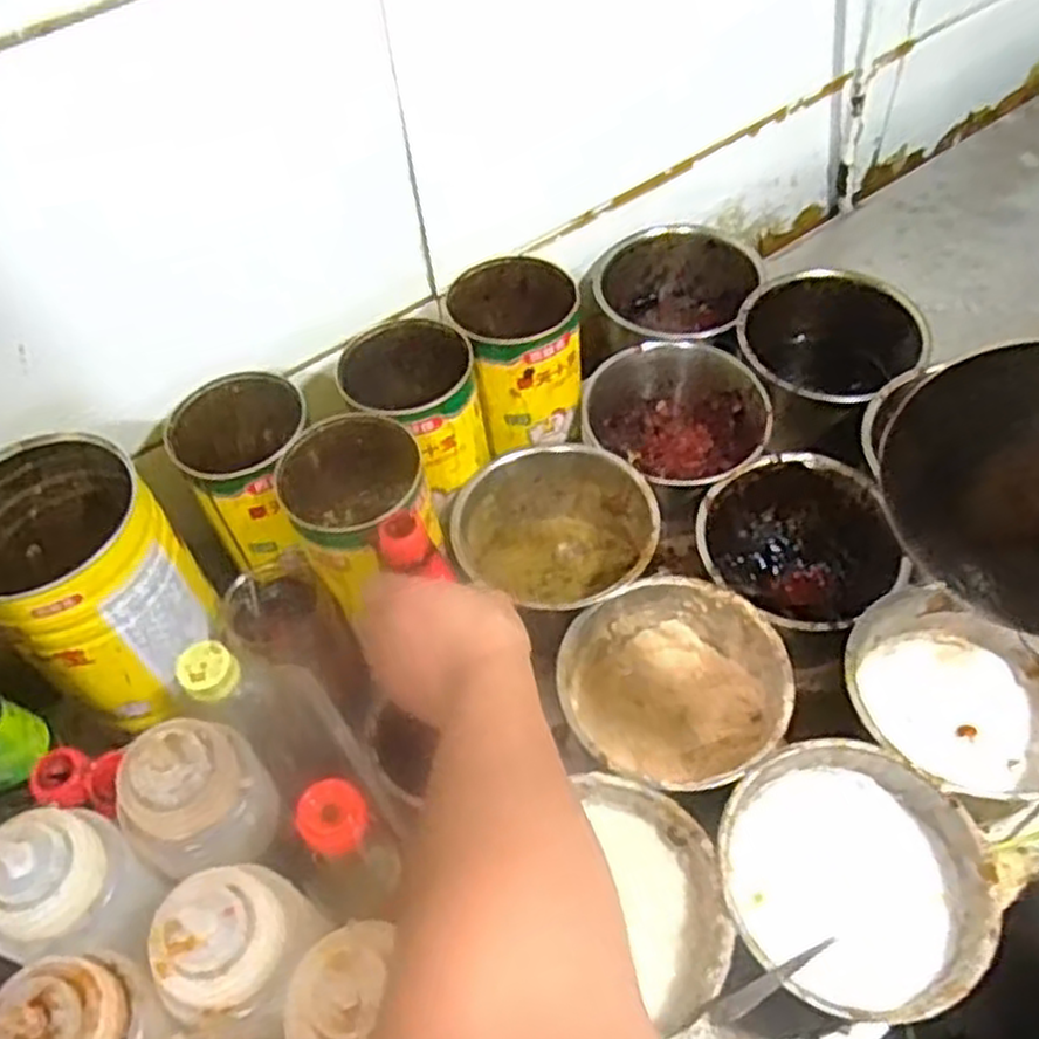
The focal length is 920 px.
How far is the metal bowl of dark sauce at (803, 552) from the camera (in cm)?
72.7
